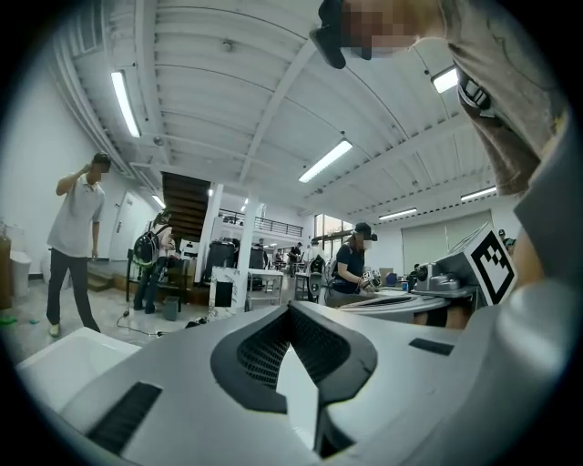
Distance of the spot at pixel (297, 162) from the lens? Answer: Around 8.0 feet
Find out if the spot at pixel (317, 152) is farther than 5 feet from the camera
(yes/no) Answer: Yes
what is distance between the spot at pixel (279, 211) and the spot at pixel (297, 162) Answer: Around 9.3 feet
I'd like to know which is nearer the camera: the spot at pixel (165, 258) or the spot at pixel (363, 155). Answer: The spot at pixel (165, 258)
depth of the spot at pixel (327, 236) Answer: Around 17.3 feet
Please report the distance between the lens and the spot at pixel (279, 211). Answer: Around 16.9 feet
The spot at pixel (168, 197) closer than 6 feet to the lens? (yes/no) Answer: No
